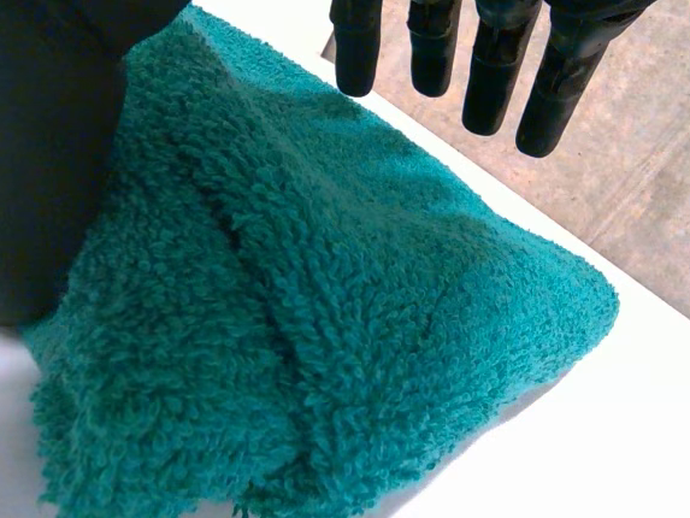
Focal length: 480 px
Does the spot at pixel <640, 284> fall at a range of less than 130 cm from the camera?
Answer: Yes
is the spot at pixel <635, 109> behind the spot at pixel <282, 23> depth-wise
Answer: No
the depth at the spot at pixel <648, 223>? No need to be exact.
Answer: About 58 cm
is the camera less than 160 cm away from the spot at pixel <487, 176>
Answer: Yes
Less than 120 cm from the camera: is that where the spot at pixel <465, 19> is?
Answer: Yes
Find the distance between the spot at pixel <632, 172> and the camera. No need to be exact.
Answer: About 59 cm
